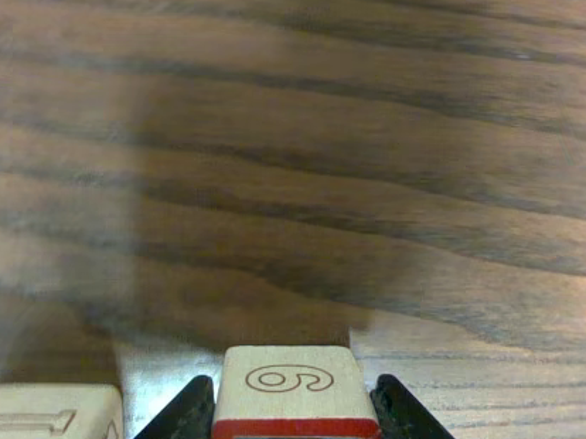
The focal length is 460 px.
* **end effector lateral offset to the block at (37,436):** 1.9 in left
